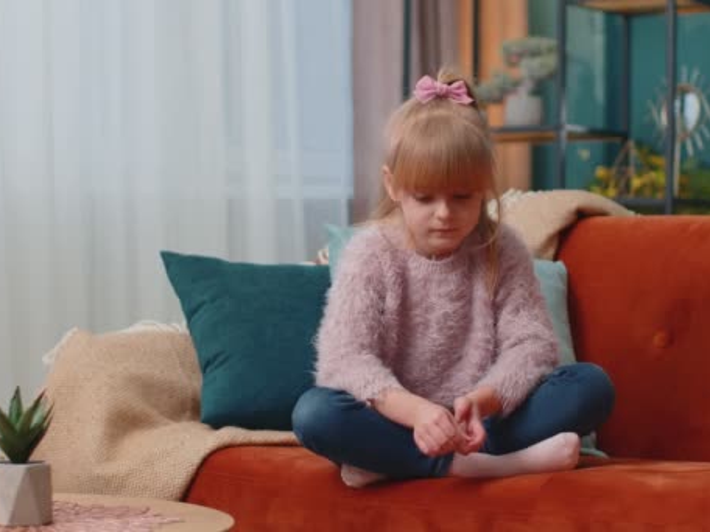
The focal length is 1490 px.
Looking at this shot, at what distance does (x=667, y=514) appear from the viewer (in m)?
1.85

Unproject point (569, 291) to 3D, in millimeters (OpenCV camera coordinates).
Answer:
(379, 46, 2639)

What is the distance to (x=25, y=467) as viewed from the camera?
5.66 ft

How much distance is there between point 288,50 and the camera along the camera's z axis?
4003mm

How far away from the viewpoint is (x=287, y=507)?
217 cm

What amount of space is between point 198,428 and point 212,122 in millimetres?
1519

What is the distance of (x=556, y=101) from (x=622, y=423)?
2.13m

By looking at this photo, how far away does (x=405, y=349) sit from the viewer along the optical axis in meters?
2.19

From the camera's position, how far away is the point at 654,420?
2.47m

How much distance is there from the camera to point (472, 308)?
2208 mm

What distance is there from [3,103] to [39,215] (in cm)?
27

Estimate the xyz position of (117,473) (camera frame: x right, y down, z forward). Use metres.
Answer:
(-0.37, 0.32, 2.34)

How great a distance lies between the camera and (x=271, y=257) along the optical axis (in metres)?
3.97

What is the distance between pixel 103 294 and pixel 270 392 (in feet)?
4.12

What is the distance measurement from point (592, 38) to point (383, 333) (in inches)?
105

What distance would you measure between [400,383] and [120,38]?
1702 millimetres

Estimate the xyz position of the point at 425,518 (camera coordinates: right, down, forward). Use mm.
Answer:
(96, 343, 2022)

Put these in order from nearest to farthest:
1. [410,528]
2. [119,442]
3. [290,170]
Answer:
[410,528] < [119,442] < [290,170]

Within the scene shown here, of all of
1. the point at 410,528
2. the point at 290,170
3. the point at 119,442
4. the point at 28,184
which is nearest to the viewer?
the point at 410,528

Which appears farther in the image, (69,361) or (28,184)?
(28,184)

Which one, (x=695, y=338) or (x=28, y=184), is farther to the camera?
(x=28, y=184)

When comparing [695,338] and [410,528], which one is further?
[695,338]

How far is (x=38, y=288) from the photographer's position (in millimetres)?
3412
